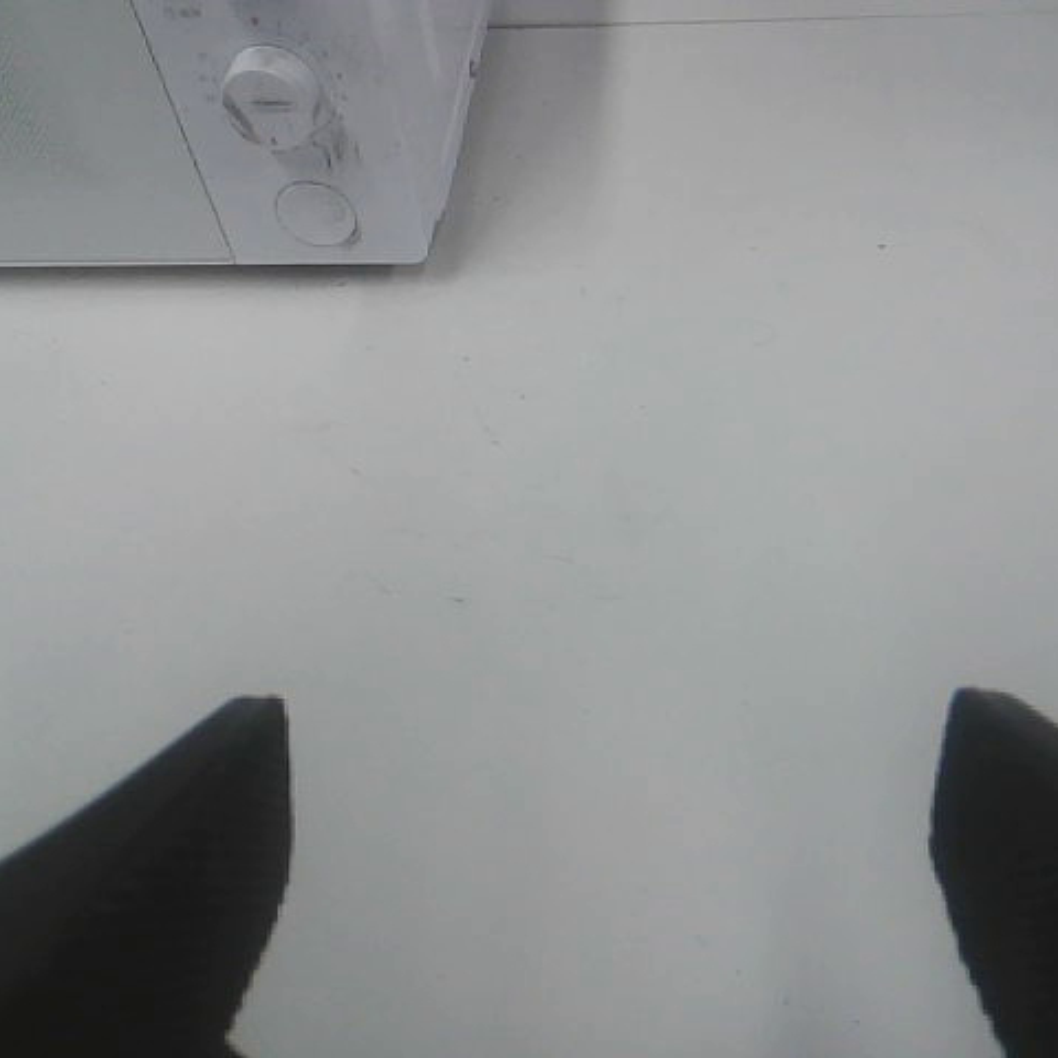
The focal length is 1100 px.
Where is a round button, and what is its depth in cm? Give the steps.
Pixel: (316, 214)
Edges: (276, 214), (355, 214)
Span in the image = 355 - 276 = 79 px
Real span ≈ 3.6 cm
Distance = focal length * real span / span in the image = 1100 * 3.6 / 79 = 50.1 cm
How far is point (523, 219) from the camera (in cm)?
56.8
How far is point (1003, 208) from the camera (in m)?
0.558
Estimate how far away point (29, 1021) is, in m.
0.068
